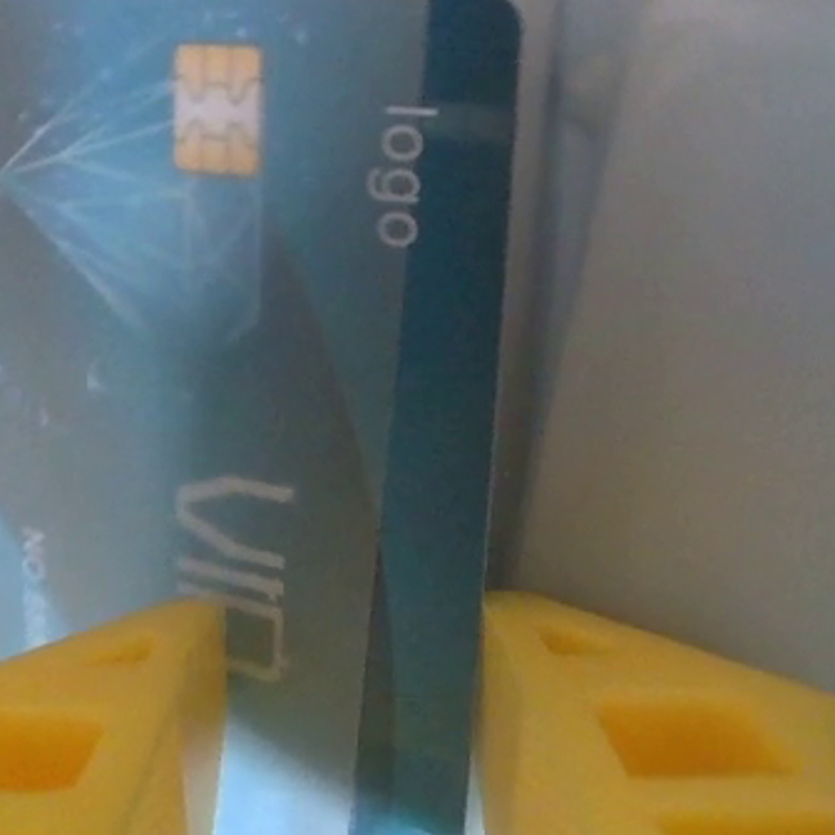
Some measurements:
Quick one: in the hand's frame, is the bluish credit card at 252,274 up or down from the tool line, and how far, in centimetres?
up: 3.6

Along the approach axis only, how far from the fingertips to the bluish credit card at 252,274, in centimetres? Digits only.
0.7

